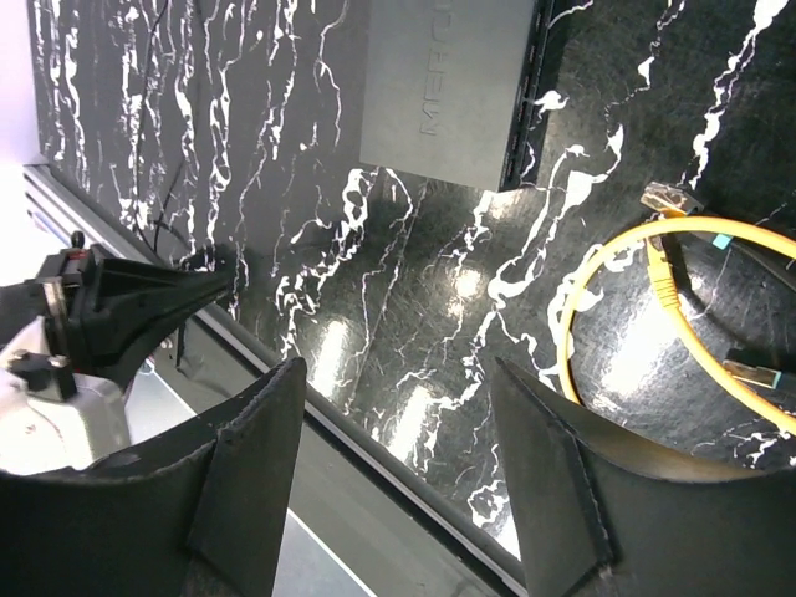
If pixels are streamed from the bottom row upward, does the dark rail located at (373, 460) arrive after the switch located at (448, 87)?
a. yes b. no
b.
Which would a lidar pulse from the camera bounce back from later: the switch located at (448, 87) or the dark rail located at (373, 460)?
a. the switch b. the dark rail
b.
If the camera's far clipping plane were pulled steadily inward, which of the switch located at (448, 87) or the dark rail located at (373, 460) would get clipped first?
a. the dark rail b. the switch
a.
